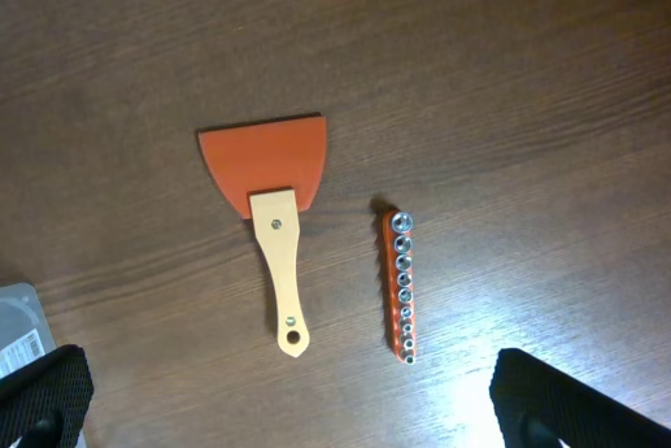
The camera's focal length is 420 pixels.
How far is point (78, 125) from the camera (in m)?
0.328
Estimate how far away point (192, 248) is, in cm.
33.6
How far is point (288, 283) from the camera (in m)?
0.324
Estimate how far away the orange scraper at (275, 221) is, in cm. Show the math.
Physical span ≈ 18.2 cm
Edge pixels: (261, 123), (294, 356)
Span in the image = sqrt((294 - 261)^2 + (356 - 123)^2) = 235 px
Depth = focal length * physical span / span in the image = 420 * 18.2 / 235 = 32.5 cm
